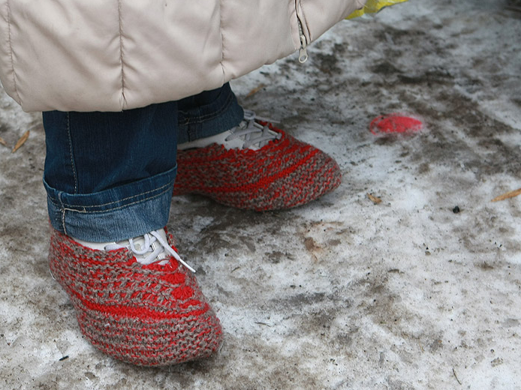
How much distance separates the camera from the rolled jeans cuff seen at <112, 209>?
120.3 centimeters.

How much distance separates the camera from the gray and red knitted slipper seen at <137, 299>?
121.2 centimeters.

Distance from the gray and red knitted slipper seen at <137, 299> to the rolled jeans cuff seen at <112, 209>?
9.6 centimeters.

